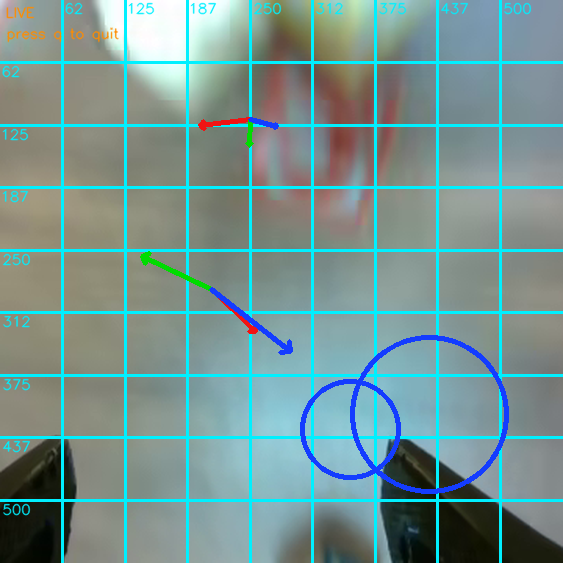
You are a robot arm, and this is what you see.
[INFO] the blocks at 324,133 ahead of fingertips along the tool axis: 71 millimetres
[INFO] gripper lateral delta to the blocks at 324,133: right: 27 millimetres
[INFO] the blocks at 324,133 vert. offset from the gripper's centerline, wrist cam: up: 50 millimetres
